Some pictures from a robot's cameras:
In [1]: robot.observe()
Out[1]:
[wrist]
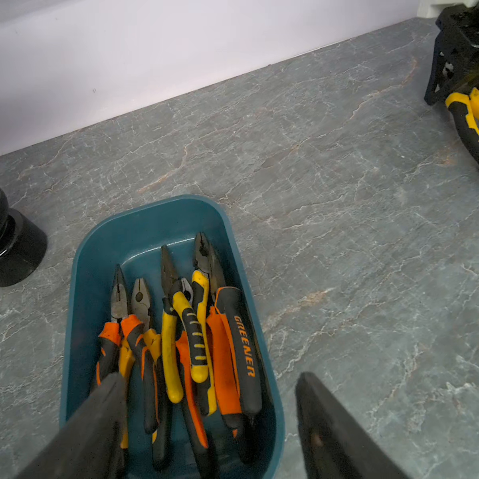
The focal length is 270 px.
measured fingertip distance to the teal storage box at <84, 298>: 8.3 inches
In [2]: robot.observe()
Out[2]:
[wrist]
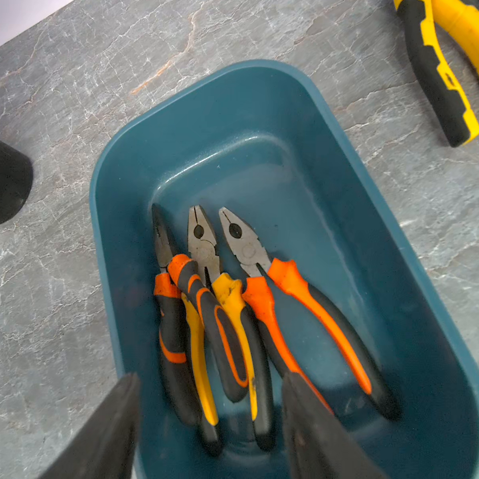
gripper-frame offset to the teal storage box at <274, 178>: 2.3 inches right, 1.1 inches up and 6.2 inches forward
